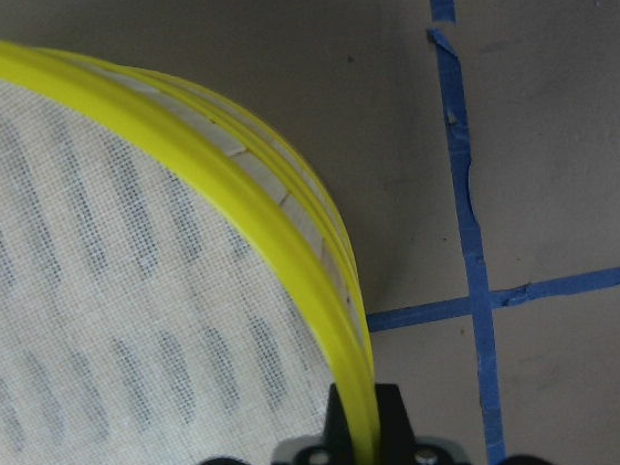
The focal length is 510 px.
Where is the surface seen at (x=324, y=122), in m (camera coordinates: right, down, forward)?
(0.006, -0.049, 0.229)

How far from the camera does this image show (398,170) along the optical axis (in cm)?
23.5

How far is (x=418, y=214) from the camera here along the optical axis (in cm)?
24.0

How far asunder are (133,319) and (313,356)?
0.176 feet

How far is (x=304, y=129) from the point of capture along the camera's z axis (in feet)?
0.76

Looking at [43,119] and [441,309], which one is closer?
[43,119]

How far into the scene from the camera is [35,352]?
0.510ft

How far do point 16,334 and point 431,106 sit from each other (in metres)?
0.18

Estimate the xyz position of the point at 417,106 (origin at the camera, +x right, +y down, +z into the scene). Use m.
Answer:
(0.048, -0.056, 0.227)

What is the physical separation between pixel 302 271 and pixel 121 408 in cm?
9.1

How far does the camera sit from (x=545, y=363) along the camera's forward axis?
0.854 feet

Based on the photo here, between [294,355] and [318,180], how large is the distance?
0.341ft

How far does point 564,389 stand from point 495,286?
0.07 m

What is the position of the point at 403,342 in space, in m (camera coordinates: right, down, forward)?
(0.047, 0.056, 0.257)

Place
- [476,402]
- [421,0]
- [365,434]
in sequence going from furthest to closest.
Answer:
[476,402]
[421,0]
[365,434]

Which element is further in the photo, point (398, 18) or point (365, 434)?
point (398, 18)

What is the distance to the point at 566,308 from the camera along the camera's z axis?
25.2 centimetres

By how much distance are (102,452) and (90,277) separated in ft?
0.19

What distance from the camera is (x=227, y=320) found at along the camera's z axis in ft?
0.48

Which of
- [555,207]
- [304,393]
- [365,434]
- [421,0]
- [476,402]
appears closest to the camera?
[365,434]

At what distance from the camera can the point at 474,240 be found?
0.798ft

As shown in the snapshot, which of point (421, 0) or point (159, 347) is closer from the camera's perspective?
point (159, 347)

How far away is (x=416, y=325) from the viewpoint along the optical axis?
0.836 ft
